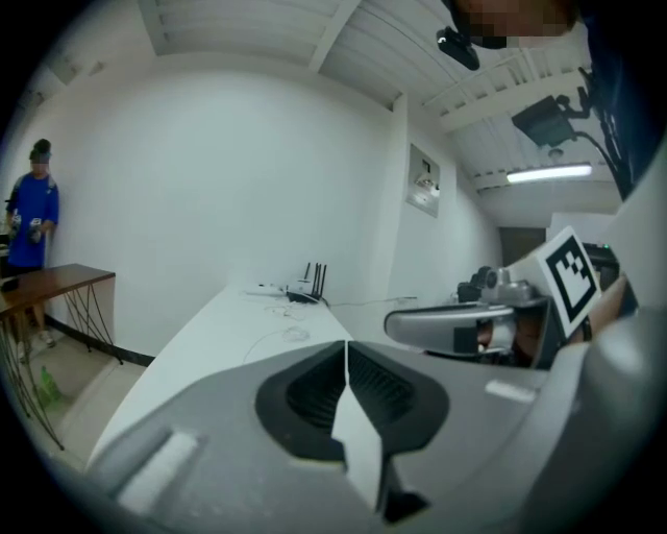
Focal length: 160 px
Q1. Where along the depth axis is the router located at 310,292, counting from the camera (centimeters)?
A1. About 85.3 centimetres

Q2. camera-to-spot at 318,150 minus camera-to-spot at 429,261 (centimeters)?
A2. About -32.6 centimetres

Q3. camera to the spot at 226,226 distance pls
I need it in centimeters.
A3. About 85.1 centimetres

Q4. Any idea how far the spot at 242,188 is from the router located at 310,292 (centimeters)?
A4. About 79.1 centimetres

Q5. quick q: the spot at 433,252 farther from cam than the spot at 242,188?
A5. Yep

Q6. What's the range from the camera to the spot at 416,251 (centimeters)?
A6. About 124.3 centimetres

